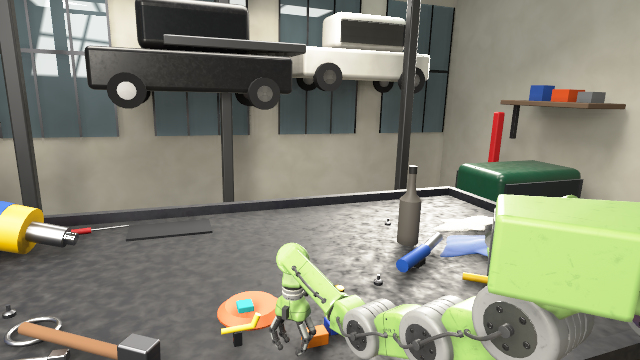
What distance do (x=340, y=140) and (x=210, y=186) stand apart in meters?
1.874

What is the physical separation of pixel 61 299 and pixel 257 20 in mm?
4158

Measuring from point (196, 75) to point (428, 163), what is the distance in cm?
380.2

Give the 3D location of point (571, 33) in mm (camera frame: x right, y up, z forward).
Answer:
(2631, 1533, 4090)

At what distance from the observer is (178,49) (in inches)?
147.48

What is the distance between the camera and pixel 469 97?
5535 millimetres

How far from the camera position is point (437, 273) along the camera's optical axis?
1.614 m

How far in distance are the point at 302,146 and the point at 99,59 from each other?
2.609 m

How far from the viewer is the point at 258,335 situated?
117.6 cm

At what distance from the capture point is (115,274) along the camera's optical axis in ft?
5.027

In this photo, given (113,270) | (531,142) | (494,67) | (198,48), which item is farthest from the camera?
(494,67)

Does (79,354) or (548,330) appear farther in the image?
(79,354)

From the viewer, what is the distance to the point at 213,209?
2286 millimetres

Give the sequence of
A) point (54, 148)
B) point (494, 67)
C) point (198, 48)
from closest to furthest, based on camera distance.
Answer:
point (198, 48), point (54, 148), point (494, 67)

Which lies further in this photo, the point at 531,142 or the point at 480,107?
the point at 480,107

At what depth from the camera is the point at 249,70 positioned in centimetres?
390.6

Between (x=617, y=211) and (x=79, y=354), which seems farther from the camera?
(x=79, y=354)

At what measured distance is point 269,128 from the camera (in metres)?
5.110

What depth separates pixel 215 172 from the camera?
4.988m

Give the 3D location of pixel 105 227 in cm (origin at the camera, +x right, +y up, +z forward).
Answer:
(-111.7, -24.7, 203.6)

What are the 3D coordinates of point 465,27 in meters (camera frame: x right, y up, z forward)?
(2.060, 2.159, 5.534)

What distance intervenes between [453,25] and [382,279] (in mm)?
5216

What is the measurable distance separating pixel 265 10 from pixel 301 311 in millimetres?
4510
